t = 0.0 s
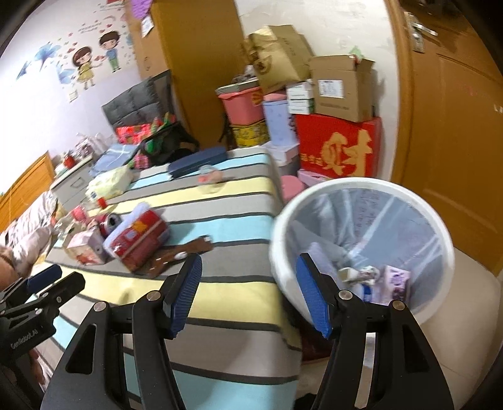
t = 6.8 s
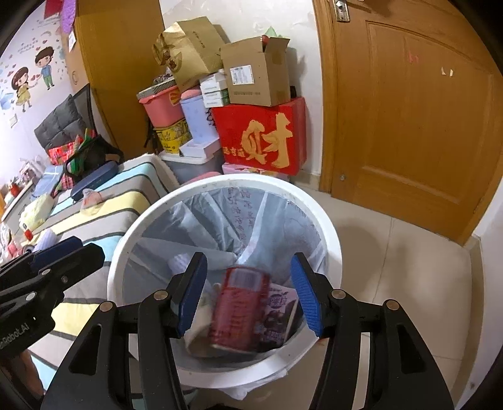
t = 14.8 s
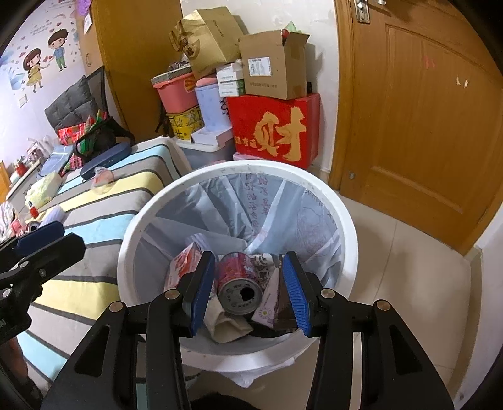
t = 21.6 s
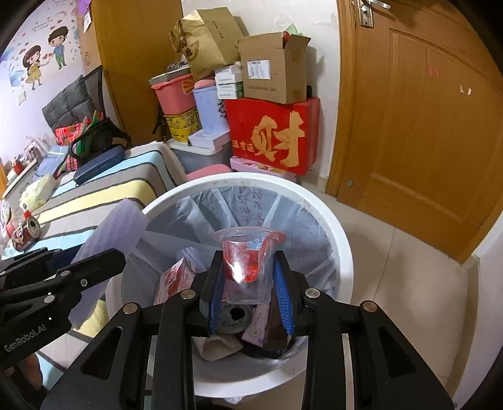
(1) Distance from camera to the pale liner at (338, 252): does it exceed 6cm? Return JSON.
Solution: {"value": true}
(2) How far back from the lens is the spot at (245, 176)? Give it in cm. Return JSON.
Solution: {"value_cm": 24.1}
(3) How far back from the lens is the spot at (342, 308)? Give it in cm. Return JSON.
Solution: {"value_cm": 6.8}
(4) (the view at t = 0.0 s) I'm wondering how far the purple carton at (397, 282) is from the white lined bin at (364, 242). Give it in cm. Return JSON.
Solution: {"value_cm": 12.3}
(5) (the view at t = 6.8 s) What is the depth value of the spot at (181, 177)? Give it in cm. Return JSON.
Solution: {"value_cm": 107.2}
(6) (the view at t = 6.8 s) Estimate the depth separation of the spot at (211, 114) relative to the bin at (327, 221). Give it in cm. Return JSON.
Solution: {"value_cm": 69.2}
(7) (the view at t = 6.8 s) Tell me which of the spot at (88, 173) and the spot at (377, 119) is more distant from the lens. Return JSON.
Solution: {"value": "spot at (88, 173)"}
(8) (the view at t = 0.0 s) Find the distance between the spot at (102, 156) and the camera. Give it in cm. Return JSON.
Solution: {"value_cm": 85.5}
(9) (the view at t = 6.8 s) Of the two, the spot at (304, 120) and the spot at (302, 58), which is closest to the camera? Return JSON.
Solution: {"value": "spot at (302, 58)"}
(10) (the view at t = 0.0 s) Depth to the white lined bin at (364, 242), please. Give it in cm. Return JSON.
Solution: {"value_cm": 30.9}
